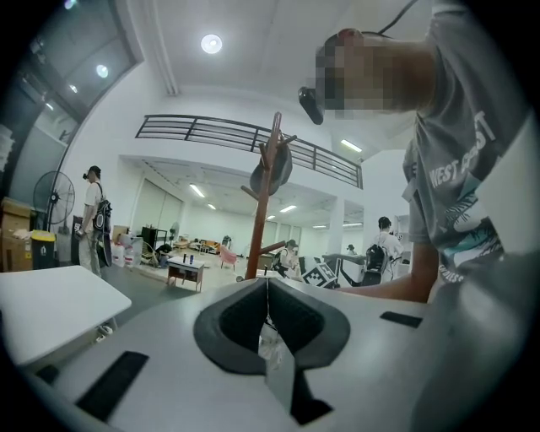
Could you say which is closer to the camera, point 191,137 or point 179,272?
point 179,272

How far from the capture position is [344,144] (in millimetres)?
4416

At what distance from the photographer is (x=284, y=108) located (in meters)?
2.94

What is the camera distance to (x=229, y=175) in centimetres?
297.9

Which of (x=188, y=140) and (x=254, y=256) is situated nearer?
(x=254, y=256)

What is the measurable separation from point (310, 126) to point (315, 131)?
0.21m

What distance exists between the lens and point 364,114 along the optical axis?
2783 millimetres

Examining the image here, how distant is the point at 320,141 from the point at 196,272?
4.25 m

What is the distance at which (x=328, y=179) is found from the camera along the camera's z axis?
8.659 feet

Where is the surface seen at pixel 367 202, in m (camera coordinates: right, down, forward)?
(2.530, -0.365, 2.692)

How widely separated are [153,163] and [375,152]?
7.51 m

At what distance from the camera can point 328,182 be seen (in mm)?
2631

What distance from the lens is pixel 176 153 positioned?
2042 mm

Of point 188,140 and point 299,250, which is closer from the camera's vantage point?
point 188,140

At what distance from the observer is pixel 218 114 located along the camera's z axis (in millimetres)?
2503

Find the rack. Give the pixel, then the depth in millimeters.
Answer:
(261, 211), 399 millimeters

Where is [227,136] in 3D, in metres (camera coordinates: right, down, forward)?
(-0.854, -1.767, 2.462)

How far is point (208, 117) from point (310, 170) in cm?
263.3
